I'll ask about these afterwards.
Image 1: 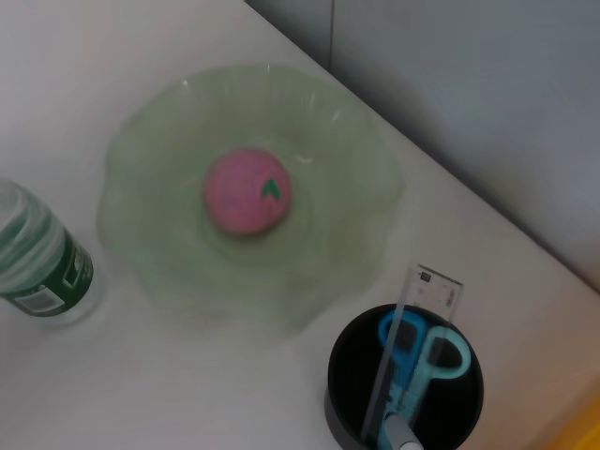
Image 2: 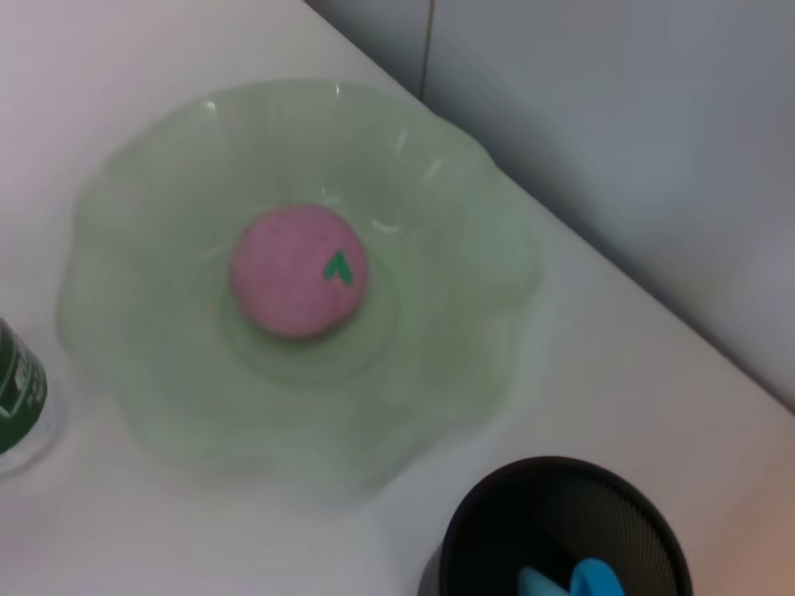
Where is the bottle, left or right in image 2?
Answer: left
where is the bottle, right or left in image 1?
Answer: left
